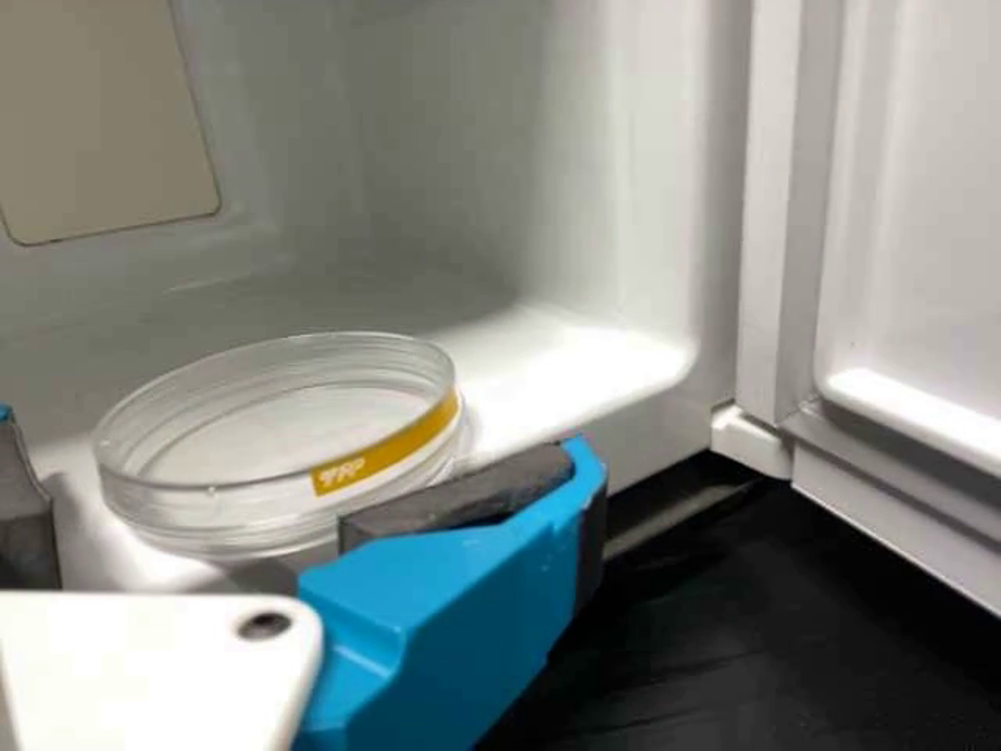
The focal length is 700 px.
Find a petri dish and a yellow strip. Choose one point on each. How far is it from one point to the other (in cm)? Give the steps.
Petri dish: pixel (238, 457), depth ~ 19.5 cm
Yellow strip: pixel (338, 473), depth ~ 15.1 cm
Offset in the image plane ~ 3.8 cm
Depth offset = 19.5 - 15.1 = 4.4 cm
Distance = sqrt(offset in the image plane**2 + depth offset**2) = sqrt(3.8**2 + 4.4**2) = 5.8 cm
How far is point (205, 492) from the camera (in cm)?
14.9
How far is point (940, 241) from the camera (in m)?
0.15
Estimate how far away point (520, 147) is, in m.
0.28
